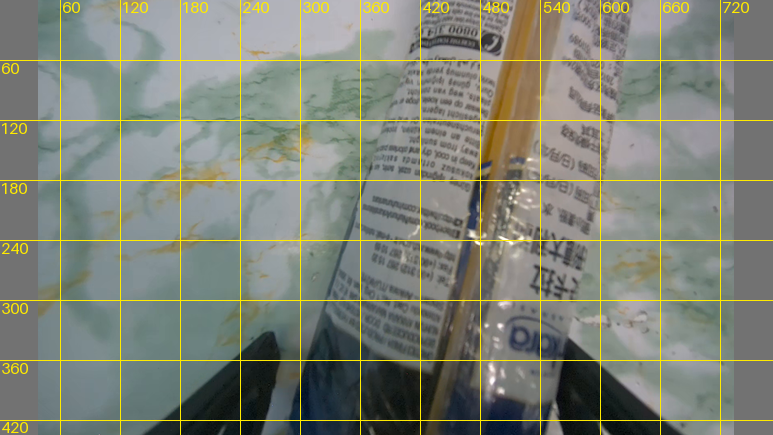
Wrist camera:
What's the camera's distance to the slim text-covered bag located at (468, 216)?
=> ~7.0cm
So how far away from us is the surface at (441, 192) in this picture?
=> ~7.1cm
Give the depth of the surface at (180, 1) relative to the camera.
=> ~12.0cm
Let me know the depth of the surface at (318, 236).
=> ~11.0cm
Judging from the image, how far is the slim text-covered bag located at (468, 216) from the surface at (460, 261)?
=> ~1.1cm
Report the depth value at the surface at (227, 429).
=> ~8.6cm
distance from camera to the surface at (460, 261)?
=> ~6.9cm
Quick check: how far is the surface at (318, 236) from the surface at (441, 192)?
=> ~5.7cm
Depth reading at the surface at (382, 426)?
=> ~7.0cm
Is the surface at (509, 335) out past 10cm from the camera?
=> No
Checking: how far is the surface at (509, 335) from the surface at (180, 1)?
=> ~17.4cm
